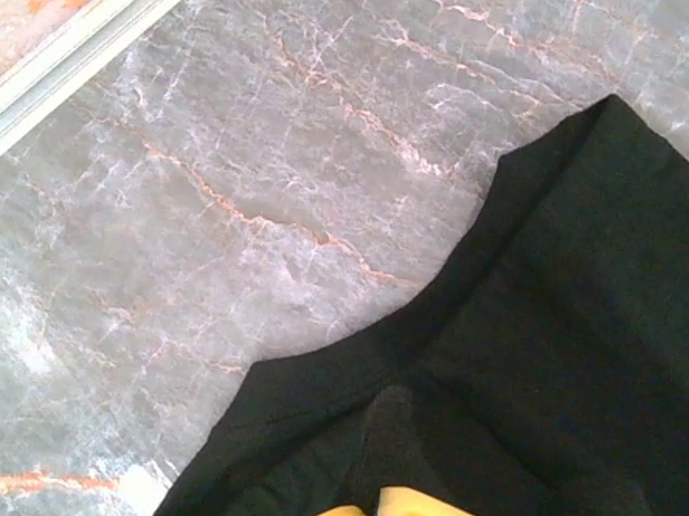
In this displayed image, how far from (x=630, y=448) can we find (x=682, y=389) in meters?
0.030

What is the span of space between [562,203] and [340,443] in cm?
12.4

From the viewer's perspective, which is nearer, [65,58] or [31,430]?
[31,430]

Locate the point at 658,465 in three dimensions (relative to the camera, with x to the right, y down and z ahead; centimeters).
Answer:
(11.6, 7.7, 21.6)

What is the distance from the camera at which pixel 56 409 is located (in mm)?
237

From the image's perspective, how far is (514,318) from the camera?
0.228 meters

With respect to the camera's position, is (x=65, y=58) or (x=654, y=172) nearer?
(x=654, y=172)

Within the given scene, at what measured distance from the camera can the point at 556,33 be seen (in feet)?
0.801

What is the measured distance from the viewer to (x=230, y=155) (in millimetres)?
245

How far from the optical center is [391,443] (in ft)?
0.330

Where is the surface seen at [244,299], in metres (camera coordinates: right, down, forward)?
(-0.039, 0.017, 0.238)

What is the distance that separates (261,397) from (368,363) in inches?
1.66

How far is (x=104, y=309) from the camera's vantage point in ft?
0.789

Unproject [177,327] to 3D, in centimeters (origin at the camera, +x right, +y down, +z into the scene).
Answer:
(-6.5, 2.7, 23.8)

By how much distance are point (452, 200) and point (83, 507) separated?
0.186 metres

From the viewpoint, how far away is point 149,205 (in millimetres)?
245

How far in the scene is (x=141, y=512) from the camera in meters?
0.230

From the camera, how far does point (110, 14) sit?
0.261 meters

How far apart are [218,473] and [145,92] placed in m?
0.152

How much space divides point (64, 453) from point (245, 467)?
0.240 ft
